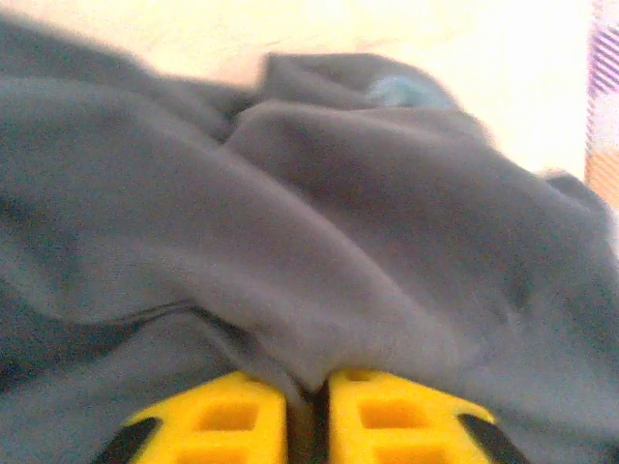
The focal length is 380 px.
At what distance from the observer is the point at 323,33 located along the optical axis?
8.36 inches

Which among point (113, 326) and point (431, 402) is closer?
point (431, 402)

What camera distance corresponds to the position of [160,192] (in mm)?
107

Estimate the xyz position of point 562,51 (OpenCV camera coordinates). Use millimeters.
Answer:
(300, -211, 437)

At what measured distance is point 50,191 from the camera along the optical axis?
0.357 feet

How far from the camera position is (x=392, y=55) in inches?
9.84

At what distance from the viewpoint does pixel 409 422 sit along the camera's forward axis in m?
0.071

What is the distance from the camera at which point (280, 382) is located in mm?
74

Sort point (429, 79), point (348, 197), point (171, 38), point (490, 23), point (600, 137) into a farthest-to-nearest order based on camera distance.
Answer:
1. point (600, 137)
2. point (490, 23)
3. point (429, 79)
4. point (171, 38)
5. point (348, 197)

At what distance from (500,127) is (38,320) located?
0.383 metres

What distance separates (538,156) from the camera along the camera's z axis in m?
0.421

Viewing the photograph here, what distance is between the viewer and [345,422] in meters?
0.062

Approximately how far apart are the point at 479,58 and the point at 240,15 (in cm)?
23.3

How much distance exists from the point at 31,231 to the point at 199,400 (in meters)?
0.078

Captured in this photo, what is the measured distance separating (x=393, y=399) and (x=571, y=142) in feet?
1.799

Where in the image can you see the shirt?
(338,222)

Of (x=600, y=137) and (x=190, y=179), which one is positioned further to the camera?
(x=600, y=137)

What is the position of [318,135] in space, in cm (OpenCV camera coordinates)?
(0.5, -3.2, 12.3)
